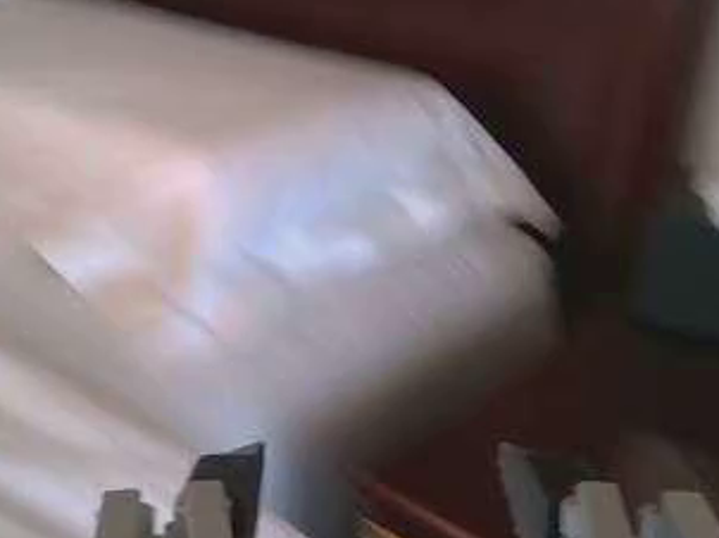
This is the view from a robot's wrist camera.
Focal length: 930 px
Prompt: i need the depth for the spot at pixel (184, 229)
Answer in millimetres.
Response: Approximately 602 millimetres.

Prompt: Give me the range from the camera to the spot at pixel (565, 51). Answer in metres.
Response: Looks like 0.849 metres.

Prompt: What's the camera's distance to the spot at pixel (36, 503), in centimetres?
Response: The depth is 44.0 centimetres.

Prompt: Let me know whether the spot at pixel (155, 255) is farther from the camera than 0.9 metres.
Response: no

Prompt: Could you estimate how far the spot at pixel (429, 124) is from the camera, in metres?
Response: Looks like 0.789 metres.

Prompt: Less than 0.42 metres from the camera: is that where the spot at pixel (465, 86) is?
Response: no

